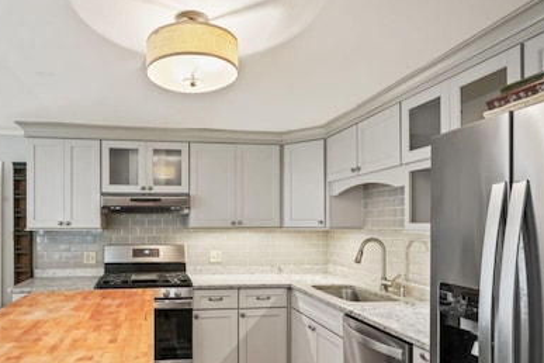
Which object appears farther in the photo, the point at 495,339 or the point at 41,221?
the point at 41,221

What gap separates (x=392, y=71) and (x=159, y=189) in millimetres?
2094

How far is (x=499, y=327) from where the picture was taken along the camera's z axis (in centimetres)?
112

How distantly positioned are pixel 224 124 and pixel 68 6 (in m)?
1.90

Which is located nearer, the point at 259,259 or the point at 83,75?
the point at 83,75

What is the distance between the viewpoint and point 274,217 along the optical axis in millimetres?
3649

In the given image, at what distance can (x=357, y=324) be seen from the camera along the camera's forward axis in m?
2.18

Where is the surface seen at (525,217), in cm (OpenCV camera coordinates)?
(69, 11, 116)

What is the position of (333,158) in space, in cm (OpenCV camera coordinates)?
(51, -18, 344)

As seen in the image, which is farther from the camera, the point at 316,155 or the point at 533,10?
the point at 316,155

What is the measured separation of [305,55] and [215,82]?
0.64 m

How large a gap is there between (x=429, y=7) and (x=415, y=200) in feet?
3.70

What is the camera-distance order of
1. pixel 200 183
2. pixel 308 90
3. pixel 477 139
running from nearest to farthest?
1. pixel 477 139
2. pixel 308 90
3. pixel 200 183

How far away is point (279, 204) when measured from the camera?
3687mm

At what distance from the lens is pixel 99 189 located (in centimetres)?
310

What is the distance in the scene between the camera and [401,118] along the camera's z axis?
8.60 feet

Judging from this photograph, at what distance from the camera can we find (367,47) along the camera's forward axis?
2086 mm

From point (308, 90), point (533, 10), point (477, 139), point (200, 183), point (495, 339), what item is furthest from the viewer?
point (200, 183)

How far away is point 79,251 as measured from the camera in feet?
10.7

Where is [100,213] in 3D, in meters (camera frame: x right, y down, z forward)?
(-1.59, 0.29, 3.07)

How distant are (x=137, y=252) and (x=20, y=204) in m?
1.28

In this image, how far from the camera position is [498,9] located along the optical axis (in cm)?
183

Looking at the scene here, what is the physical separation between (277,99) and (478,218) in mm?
1712
